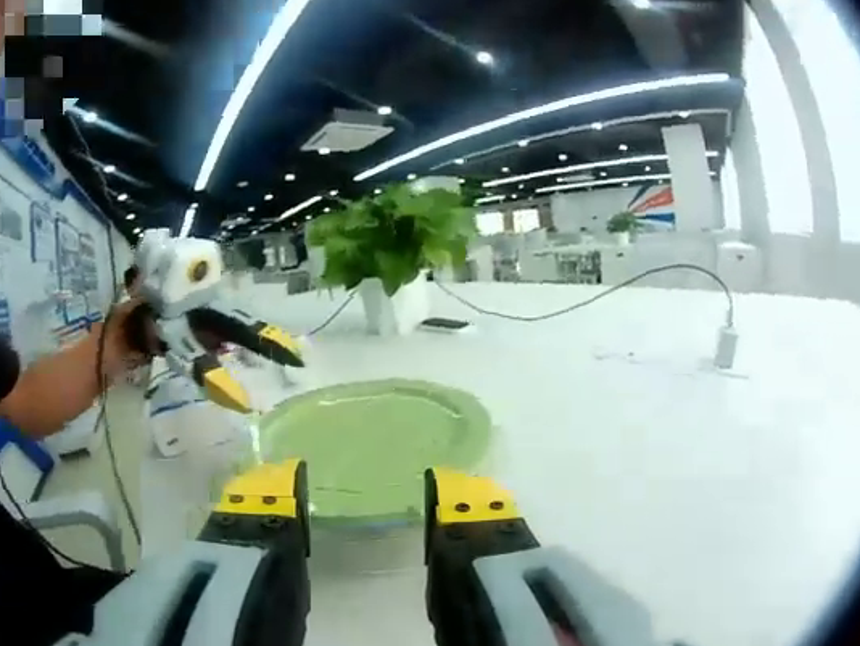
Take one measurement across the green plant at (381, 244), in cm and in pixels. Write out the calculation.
Actual size ≈ 32.4 cm
Endpoints: (325, 266), (471, 210)
Apparent size = √((471 - 325)² + (266 - 210)²) = 156 px
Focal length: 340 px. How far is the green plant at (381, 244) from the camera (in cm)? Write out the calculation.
Distance = focal length · actual size / apparent size = 340 · 32.4 / 156 = 70.6 cm
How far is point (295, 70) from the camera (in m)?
2.69
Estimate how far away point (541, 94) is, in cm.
318.8
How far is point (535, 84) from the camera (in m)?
3.01
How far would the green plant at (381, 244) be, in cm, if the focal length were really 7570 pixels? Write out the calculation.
Distance = focal length · actual size / apparent size = 7570 · 32.4 / 156 = 1572.2 cm
